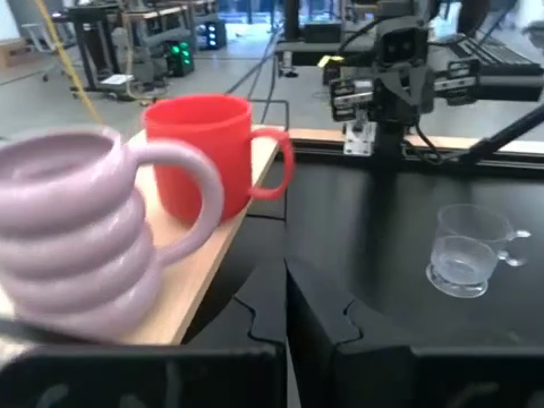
Tell me: the surface at (393, 147) or the surface at (92, 385), which is nearer the camera? The surface at (92, 385)
Tell me whether the surface at (519, 93) is closer to the camera than the surface at (331, 372). Answer yes or no. No
How far off is the surface at (407, 207) from whoever took this picture? Around 596 mm
What's the as-the-crow-flies distance from the surface at (407, 207) to the surface at (92, 385)? Around 608 mm
What distance separates the surface at (249, 265) from the surface at (337, 195)? Around 227 mm
So is the surface at (249, 265) further from the camera than 1000 mm, would you say? Answer yes or no. No
Give the 3D distance separating the surface at (519, 93) and the surface at (393, 147). Around 543 mm
